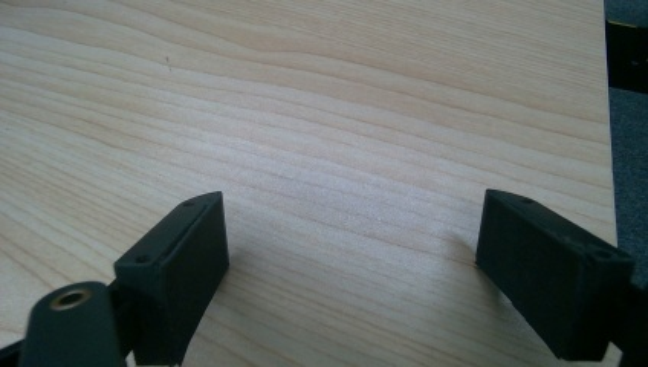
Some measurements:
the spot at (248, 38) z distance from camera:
154 mm
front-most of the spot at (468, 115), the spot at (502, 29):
the spot at (468, 115)
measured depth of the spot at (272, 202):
112 mm
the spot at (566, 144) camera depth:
124 mm
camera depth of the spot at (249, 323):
93 mm
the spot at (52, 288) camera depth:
98 mm
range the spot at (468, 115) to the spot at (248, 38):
103 mm
